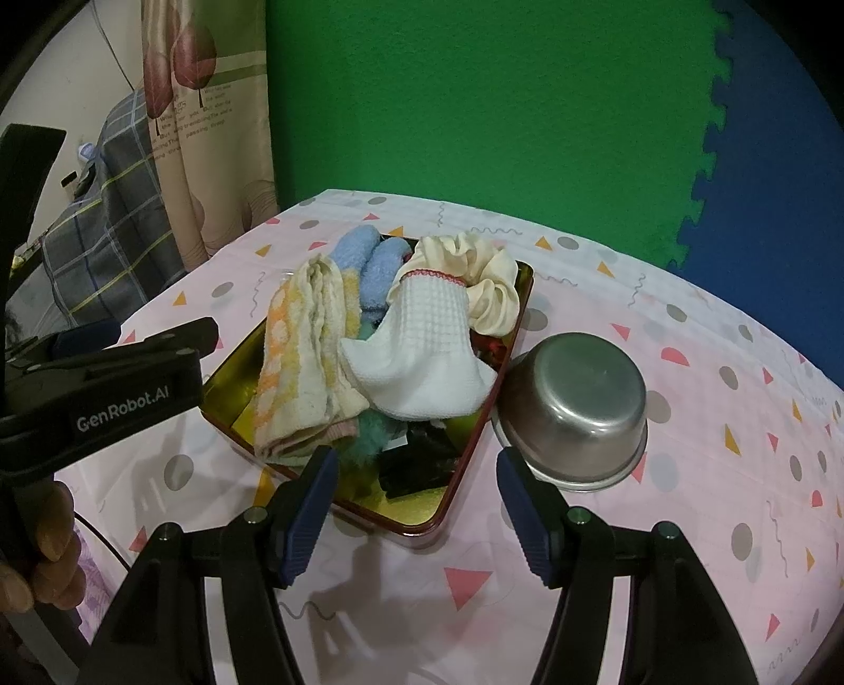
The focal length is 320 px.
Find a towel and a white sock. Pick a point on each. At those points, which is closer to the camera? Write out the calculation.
Towel: pixel (306, 400), depth: about 13.2 cm
White sock: pixel (417, 367), depth: about 16.1 cm
Comparison: 13.2 < 16.1
Closer: towel
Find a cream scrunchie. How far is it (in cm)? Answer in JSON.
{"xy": [470, 257], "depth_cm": 20.9}
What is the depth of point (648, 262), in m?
0.37
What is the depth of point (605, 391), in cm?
18.2
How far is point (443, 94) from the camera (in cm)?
35.3
